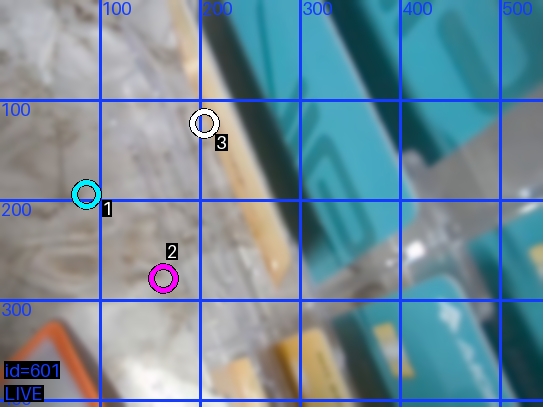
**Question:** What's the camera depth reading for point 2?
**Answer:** 17 centimeters

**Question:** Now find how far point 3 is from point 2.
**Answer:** 6 centimeters

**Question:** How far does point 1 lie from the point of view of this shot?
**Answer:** 19 centimeters

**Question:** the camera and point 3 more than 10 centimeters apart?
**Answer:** yep

